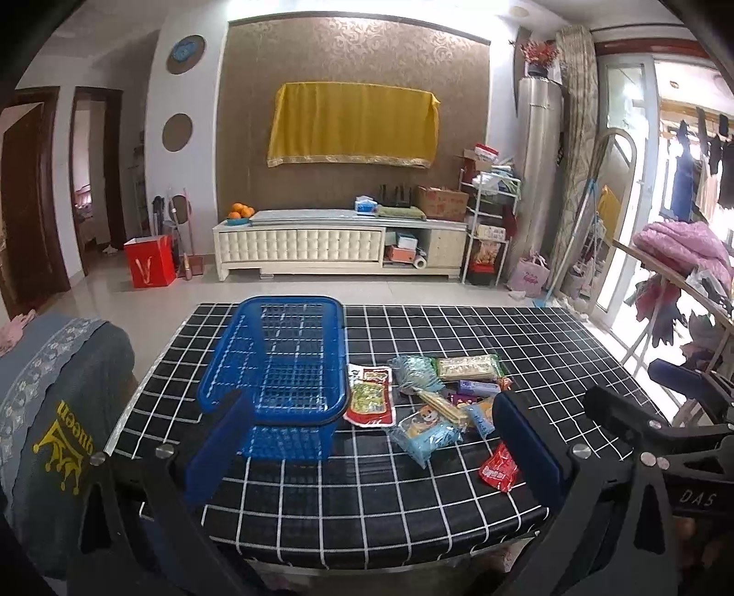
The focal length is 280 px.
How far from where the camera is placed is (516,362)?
512 mm

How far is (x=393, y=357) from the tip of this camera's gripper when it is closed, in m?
0.386

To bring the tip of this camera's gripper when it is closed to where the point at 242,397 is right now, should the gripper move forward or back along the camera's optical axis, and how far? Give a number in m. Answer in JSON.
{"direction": "back", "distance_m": 0.034}

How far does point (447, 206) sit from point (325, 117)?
3.410ft

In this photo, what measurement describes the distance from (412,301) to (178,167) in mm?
2003

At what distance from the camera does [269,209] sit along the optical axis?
189.4cm

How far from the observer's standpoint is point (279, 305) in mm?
474

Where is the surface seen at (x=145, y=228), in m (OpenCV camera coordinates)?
(-2.635, -0.925, 2.396)

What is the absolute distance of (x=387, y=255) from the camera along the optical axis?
1876mm

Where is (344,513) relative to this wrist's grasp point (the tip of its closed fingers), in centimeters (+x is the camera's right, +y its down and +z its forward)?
(-3.0, 19.5, 12.2)

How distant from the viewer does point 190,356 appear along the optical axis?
454 millimetres

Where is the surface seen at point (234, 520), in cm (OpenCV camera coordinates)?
(-15.4, 23.8, 22.0)

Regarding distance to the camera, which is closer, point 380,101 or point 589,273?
point 380,101

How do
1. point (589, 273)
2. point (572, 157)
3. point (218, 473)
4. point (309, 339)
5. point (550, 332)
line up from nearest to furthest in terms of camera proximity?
point (218, 473)
point (309, 339)
point (550, 332)
point (572, 157)
point (589, 273)

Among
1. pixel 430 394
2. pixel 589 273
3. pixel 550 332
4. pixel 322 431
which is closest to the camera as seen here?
pixel 322 431

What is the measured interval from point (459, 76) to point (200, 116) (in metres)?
1.955

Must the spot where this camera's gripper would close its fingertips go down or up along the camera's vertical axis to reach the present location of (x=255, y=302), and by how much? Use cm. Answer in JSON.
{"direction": "up", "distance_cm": 4.3}

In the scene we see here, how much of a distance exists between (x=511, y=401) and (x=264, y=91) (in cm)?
222.2

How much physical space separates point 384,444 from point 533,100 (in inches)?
87.85

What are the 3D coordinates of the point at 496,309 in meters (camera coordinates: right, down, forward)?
(0.338, 0.005, 0.707)

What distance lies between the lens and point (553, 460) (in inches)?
2.38

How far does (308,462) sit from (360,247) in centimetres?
158.1

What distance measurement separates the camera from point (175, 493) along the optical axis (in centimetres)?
4.7

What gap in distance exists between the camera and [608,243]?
2.055 metres

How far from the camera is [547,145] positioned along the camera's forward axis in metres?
1.445

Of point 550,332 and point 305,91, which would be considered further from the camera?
point 305,91

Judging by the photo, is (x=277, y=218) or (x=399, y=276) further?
(x=399, y=276)
